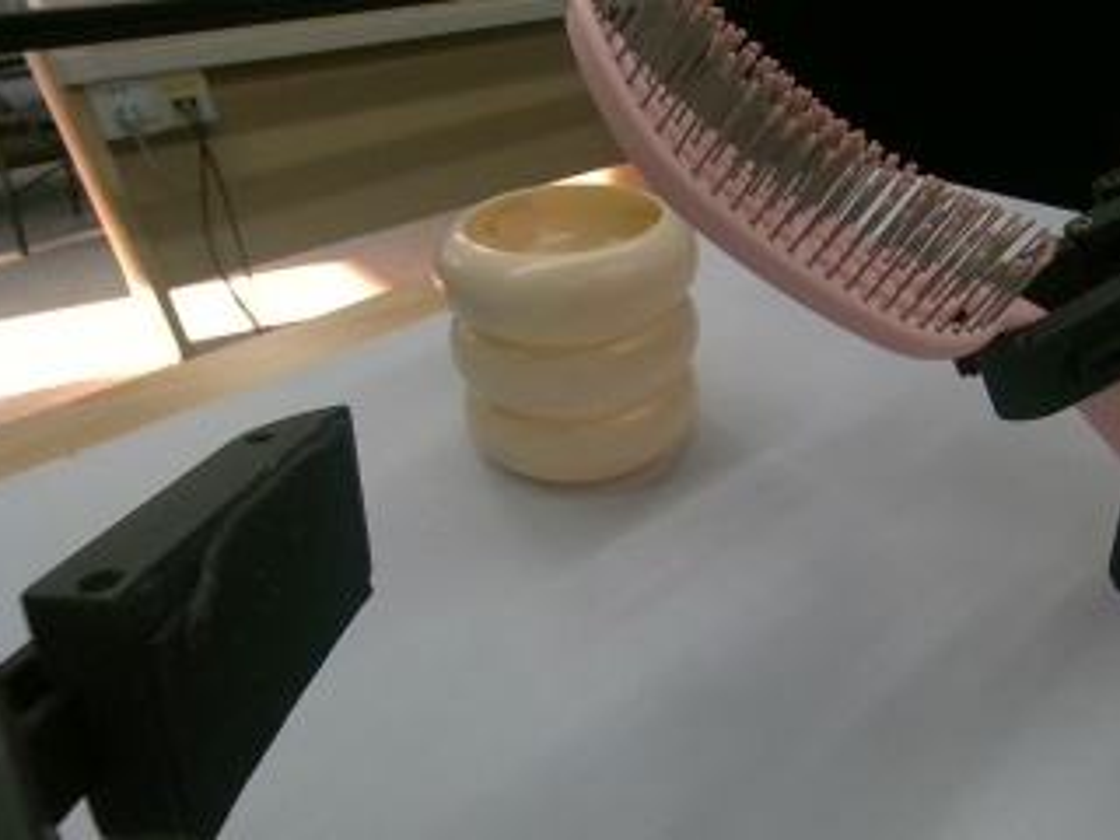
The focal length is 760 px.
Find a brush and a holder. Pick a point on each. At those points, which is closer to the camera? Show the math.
Brush: pixel (792, 194), depth ≈ 15.7 cm
Holder: pixel (568, 334), depth ≈ 27.2 cm
Compare the depths: 15.7 < 27.2
Closer to the camera: brush
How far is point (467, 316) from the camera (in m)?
0.281
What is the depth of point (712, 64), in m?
0.155
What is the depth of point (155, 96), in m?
1.250
